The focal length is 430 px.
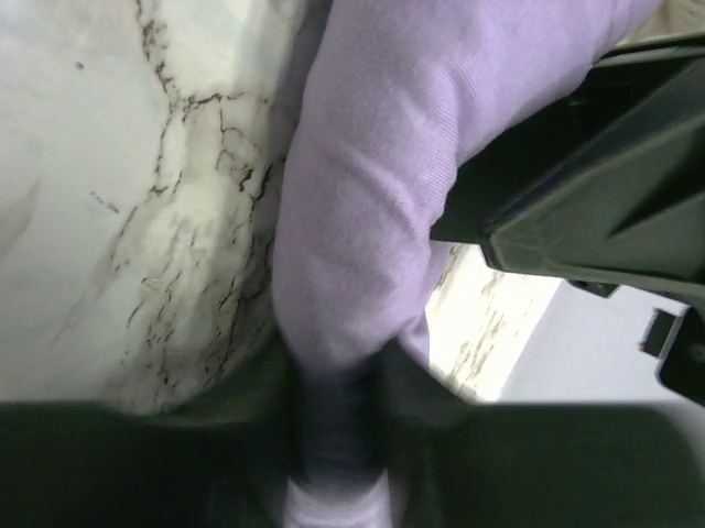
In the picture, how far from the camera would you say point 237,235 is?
121 mm

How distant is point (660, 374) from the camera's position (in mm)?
198

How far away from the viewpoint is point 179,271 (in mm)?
111

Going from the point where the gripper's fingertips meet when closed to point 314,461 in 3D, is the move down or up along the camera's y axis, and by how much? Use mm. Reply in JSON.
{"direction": "down", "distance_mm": 30}

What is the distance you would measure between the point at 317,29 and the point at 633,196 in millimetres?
92

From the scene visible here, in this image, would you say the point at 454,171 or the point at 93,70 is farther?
the point at 454,171

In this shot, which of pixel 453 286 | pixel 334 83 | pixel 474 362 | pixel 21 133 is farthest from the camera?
pixel 474 362

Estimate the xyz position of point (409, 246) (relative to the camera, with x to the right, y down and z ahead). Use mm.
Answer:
(12, -4, 100)

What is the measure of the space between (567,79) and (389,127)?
54 mm

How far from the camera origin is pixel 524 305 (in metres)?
0.43

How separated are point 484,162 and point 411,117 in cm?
5.4

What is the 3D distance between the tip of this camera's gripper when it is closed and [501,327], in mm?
284

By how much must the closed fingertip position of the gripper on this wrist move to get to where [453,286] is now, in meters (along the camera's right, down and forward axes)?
(0.065, -0.007, 0.111)

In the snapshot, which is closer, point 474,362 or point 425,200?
point 425,200

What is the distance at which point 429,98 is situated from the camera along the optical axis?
0.299 ft

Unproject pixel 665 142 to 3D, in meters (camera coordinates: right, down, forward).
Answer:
(0.074, -0.030, 0.103)

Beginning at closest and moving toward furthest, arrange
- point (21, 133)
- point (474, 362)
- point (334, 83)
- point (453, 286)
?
point (21, 133) → point (334, 83) → point (453, 286) → point (474, 362)

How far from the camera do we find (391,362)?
0.10 metres

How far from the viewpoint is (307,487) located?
0.11m

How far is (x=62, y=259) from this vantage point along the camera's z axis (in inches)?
3.50

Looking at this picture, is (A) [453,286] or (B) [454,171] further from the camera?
(A) [453,286]

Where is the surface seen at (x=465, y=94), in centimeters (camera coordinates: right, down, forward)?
(2.4, -3.8, 9.4)

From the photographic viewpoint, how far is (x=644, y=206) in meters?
0.11

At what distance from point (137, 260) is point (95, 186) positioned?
0.066ft

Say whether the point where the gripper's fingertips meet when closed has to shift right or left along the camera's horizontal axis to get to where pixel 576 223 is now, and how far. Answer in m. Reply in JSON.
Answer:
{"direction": "right", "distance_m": 0.060}

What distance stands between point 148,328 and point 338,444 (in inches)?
2.26
